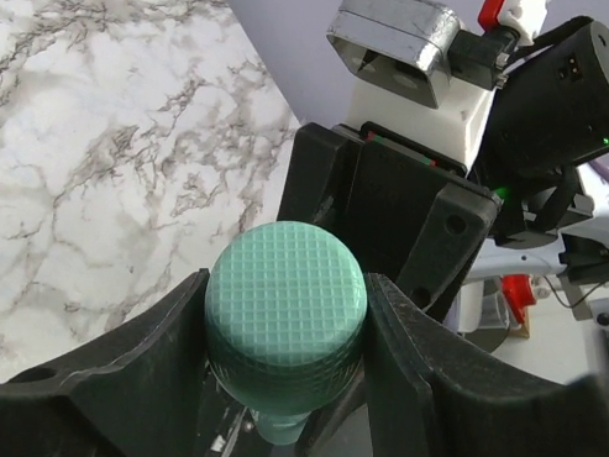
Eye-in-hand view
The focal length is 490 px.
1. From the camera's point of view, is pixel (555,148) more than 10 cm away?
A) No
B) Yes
B
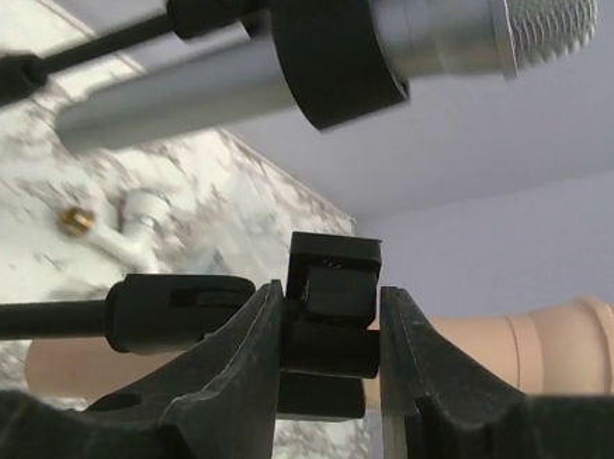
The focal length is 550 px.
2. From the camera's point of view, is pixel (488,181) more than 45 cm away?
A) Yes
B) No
A
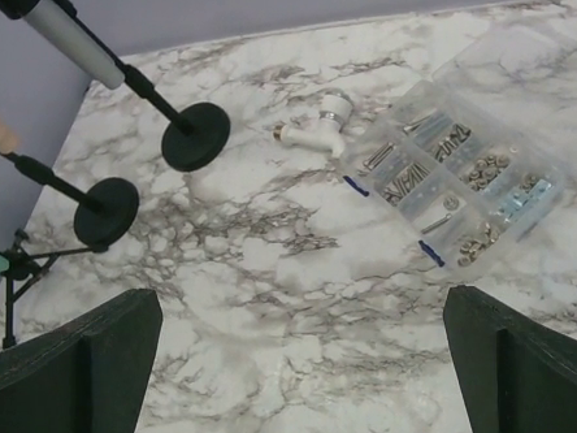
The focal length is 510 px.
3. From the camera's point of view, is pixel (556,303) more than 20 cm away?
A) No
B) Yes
B
